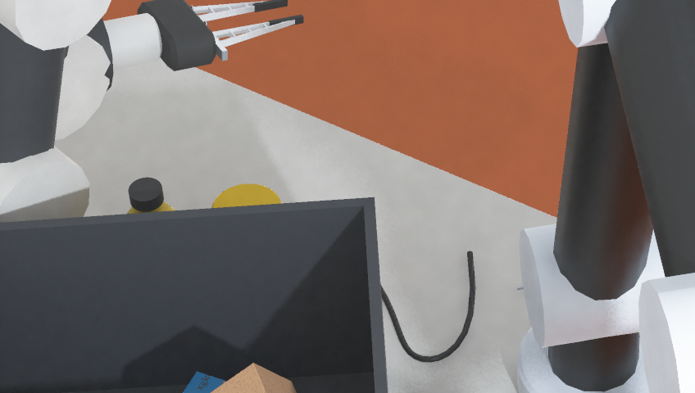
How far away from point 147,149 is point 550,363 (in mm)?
513

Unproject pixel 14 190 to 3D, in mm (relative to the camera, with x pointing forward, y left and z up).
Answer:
(1936, 287, 5)

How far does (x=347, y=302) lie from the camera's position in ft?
6.53

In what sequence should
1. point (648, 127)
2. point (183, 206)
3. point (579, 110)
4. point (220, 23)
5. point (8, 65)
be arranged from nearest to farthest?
1. point (648, 127)
2. point (579, 110)
3. point (8, 65)
4. point (183, 206)
5. point (220, 23)

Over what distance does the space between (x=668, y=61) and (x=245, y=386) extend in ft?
1.83

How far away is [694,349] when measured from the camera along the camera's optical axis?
52.29 inches

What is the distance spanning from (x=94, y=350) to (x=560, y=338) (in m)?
0.42

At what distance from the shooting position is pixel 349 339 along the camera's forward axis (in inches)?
79.74

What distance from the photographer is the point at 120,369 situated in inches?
80.44

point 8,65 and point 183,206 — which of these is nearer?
point 8,65

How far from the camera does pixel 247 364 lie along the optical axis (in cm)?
204.5

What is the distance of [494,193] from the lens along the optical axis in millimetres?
2215

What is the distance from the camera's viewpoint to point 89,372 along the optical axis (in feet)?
6.71

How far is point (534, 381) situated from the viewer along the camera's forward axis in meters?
2.00

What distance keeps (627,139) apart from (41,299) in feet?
1.90

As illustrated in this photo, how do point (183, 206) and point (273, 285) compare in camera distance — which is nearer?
point (273, 285)

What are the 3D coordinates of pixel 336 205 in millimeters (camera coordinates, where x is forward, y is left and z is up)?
(1907, 9, -7)

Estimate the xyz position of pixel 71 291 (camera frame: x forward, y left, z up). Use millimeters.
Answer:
(1967, 241, -83)

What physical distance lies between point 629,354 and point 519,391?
11.5cm

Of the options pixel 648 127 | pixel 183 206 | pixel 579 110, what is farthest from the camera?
pixel 183 206

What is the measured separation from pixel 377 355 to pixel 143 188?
0.31m

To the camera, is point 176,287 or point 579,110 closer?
point 579,110

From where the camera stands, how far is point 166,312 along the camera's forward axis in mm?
1991
